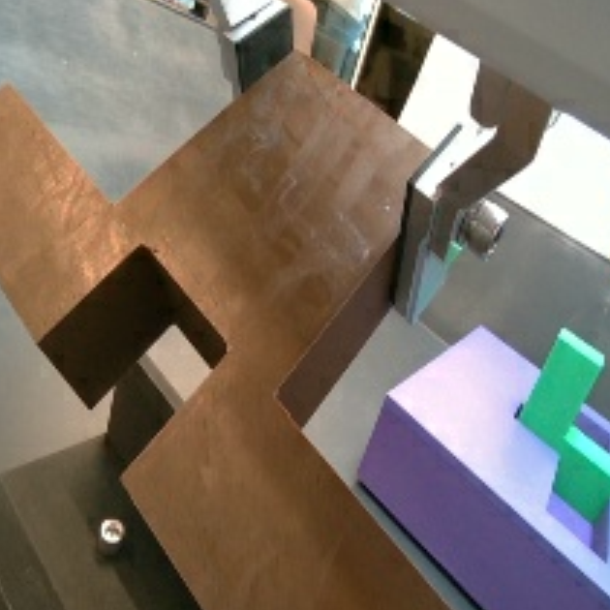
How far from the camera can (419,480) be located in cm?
26.9

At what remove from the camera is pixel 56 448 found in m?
0.224

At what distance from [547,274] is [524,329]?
53 mm

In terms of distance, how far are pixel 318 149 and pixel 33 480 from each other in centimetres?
16.9

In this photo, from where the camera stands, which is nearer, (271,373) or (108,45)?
(271,373)

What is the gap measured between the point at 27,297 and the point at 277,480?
6.6cm

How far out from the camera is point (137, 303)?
11.4 centimetres

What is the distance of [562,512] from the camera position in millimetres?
303

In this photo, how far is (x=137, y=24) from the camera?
1.458 feet

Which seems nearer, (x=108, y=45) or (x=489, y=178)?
(x=489, y=178)

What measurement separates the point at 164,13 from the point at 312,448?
19.24 inches

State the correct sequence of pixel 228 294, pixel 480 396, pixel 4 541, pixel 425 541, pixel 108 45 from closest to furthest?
pixel 228 294
pixel 4 541
pixel 425 541
pixel 480 396
pixel 108 45

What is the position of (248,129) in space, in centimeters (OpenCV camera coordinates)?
(-1.5, -3.6, 12.4)

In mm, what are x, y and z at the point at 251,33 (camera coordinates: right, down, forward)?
(-15, -58, 128)

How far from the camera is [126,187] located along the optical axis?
0.393 m

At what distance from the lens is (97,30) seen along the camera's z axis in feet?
1.325

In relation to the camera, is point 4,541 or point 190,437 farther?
point 4,541

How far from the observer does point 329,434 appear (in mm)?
324

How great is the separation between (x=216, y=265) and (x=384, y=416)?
0.197m

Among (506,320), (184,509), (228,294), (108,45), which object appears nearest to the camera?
(184,509)

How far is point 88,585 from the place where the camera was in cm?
17.6

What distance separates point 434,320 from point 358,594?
508mm

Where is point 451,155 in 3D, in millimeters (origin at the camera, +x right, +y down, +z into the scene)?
(33, -25, 102)
